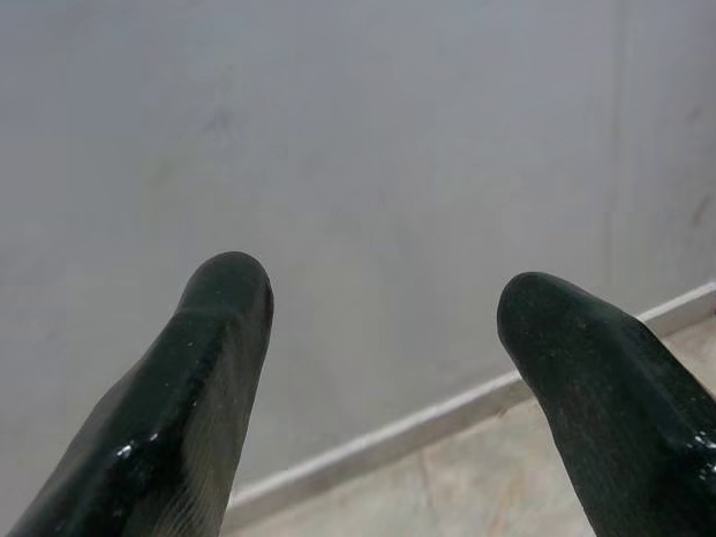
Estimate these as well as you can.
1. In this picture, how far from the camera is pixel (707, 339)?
Approximately 92.6 centimetres.
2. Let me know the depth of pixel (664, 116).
It's 71.0 centimetres away.
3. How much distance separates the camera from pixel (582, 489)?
Estimated at 7.4 centimetres.
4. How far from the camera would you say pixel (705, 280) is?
About 91.4 centimetres.
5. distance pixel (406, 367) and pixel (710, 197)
About 60.3 centimetres.
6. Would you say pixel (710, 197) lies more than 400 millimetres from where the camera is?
Yes.
